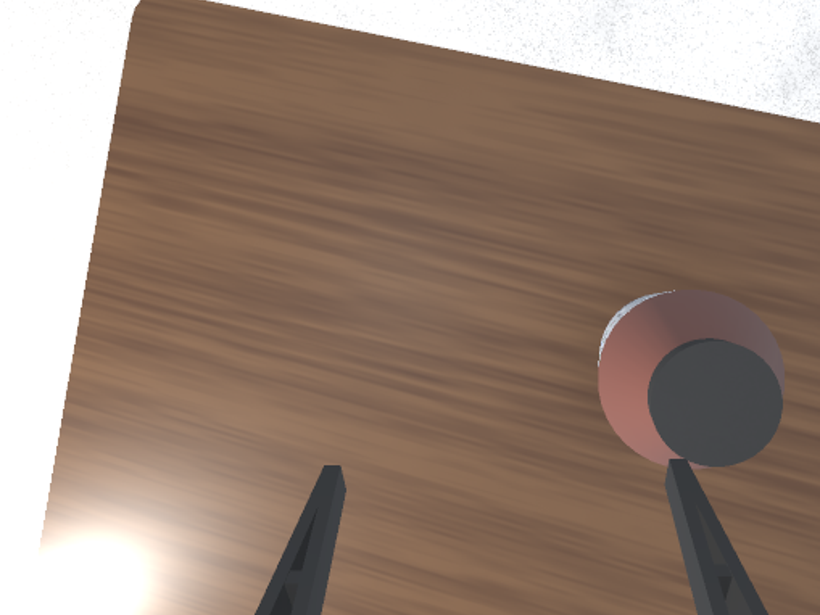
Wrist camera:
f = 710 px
Prompt: gripper axis vs the bottle: inside 1.2 inches?
Response: No

Prompt: Along the direction of approach, how far does the spot at pixel (347, 7) lie ahead of the tips, in inches? Round it.
Response: 11 inches

Prompt: Looking at the image, is the spot at pixel (706, 435) situated on the gripper's left or right?
Response: Right

Prompt: What is the separation between the fingertips and the spot at pixel (113, 134), in inches? Round it.
Response: 13 inches

Prompt: Approach-axis distance from fingertips to the spot at pixel (706, 435), please. In inches, please. Round it.
Response: 1 inch

Prompt: Determine if the spot at pixel (347, 7) is positioned left of the end effector.
Response: Yes

